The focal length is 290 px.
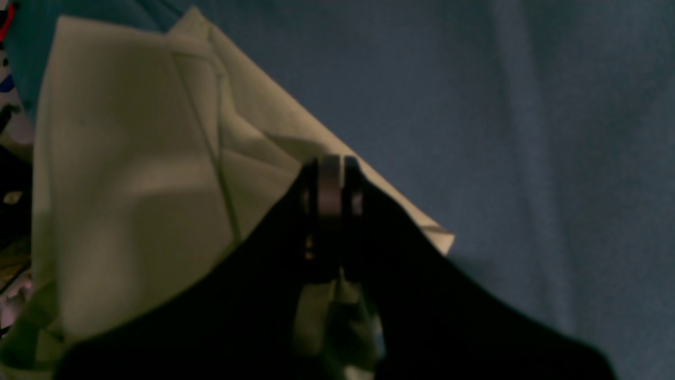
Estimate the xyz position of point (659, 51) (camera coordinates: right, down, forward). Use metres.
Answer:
(0.101, -0.044, 0.089)

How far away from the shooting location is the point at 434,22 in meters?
0.12

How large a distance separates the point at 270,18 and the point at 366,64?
2.46 inches

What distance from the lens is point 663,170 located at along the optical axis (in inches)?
3.52

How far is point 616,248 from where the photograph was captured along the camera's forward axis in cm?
9.5

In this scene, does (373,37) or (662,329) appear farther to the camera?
(373,37)

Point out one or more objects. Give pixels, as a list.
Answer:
- T-shirt (132,174)

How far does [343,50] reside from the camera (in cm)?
13.4

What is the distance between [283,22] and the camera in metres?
0.15

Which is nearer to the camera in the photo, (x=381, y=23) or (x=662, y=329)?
(x=662, y=329)

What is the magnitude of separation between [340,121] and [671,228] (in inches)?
4.80

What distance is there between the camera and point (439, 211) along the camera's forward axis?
0.12 meters

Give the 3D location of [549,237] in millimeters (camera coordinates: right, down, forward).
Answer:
(75, 17, 102)

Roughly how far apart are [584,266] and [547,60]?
7.3 cm

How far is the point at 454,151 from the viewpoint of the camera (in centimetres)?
11.5

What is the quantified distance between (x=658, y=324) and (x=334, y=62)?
0.15 metres

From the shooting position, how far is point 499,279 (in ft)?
0.36

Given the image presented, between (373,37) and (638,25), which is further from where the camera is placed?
(373,37)
